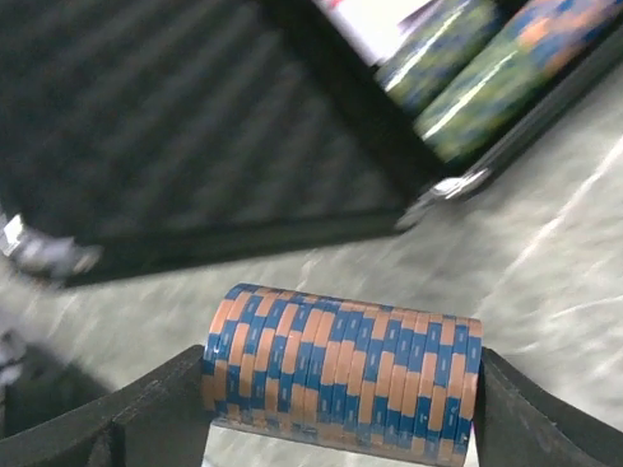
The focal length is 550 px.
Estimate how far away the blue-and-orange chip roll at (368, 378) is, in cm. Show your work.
Physical span ≈ 6.6 cm
Edge pixels: (204, 351), (475, 397)
Apparent span = √((475 − 204)² + (397 − 351)²) = 275 px
Distance from the camera = focal length × physical span / apparent span = 550 × 6.6 / 275 = 13.2 cm
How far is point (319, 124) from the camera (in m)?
0.339
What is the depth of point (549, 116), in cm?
29.3
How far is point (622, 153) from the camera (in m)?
0.293
